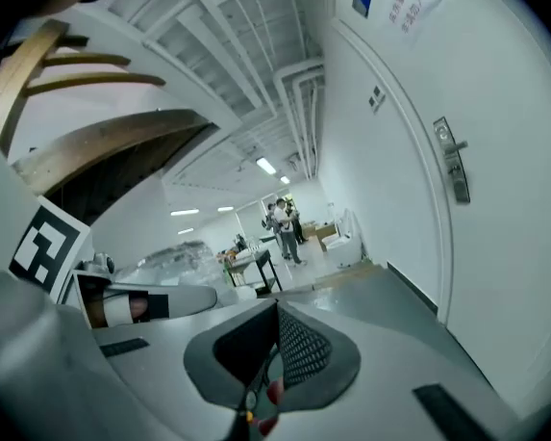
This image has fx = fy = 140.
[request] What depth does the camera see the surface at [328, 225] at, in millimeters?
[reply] 3677
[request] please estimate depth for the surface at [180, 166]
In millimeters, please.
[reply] 2015
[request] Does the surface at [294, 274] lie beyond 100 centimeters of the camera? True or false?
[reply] True
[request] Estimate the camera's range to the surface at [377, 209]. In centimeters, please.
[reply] 135.2
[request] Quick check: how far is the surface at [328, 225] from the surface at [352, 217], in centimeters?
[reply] 125.2
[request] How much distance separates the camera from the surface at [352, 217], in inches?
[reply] 96.2
